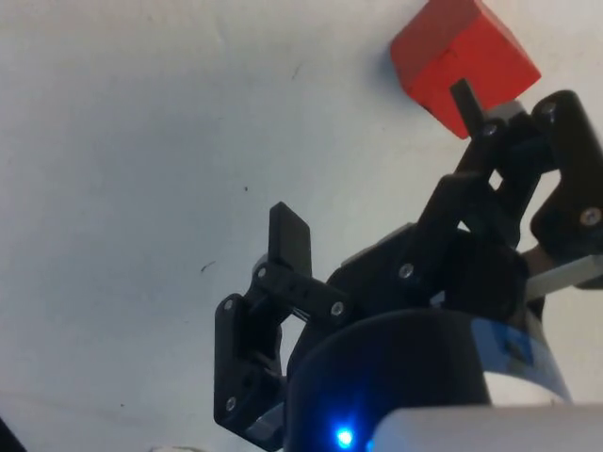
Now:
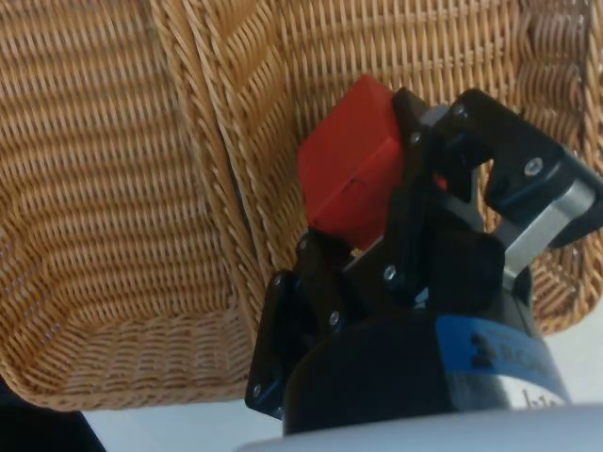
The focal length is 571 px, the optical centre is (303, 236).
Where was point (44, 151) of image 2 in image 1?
out of view
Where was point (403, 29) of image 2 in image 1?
out of view
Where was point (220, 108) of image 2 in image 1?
out of view
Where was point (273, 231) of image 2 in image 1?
out of view
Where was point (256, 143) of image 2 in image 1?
out of view
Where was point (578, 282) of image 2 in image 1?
out of view
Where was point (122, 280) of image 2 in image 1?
out of view
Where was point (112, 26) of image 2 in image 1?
out of view
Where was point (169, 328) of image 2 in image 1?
out of view
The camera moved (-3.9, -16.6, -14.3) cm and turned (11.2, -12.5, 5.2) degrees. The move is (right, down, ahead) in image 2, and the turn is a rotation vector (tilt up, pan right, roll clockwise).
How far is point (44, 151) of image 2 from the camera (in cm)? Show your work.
Same point in image 1: out of view, so can't triangulate
Estimated depth ≈ 37.2 cm
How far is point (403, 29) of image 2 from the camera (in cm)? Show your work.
Same point in image 1: out of view, so can't triangulate
Estimated depth ≈ 31.3 cm
